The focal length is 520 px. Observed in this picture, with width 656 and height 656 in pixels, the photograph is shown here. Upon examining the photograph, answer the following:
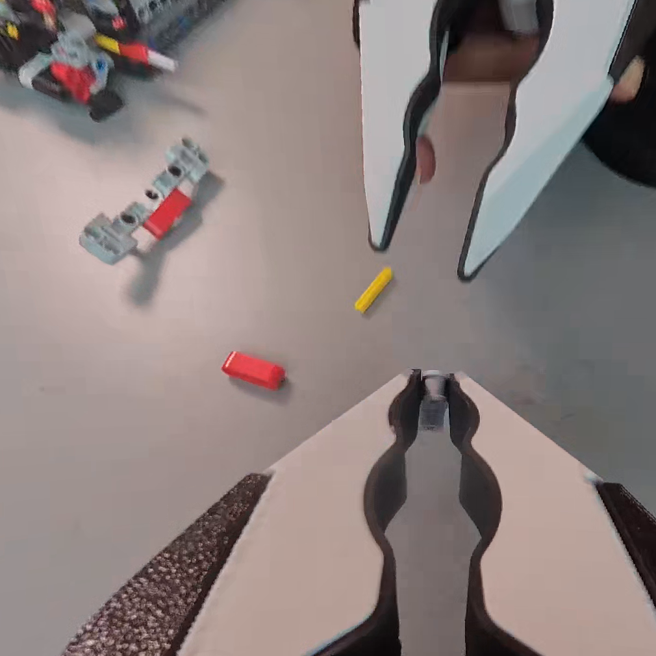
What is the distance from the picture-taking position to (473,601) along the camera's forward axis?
0.215 ft

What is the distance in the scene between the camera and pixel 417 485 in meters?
0.178

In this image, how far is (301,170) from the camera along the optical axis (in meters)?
0.274

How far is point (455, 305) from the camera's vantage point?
21.9cm

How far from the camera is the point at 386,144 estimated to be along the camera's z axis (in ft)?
0.537

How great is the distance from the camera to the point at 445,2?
0.531 ft

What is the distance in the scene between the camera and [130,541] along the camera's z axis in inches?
7.33

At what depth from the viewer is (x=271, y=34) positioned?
0.334m

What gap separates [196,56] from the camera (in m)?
0.330
